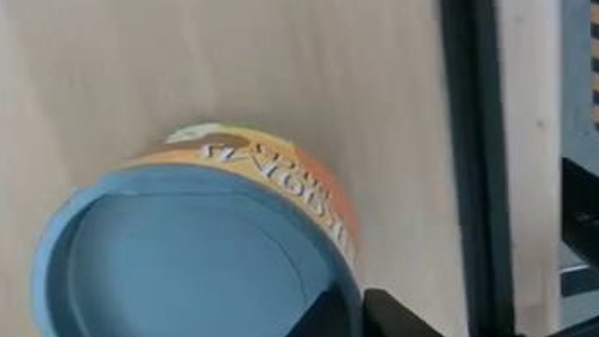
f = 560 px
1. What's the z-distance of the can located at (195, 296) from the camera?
11.6 cm
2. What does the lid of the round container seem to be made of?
Blue plastic
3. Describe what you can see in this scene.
A round container with a blue lid and an orange, printed label sits on a pale wood-look surface. Dark gripper tips show at the bottom edge of the view, near the lid. On the right, a black strip runs along the surface, with some dark and grey items beyond it.
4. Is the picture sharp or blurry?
Somewhat blurry
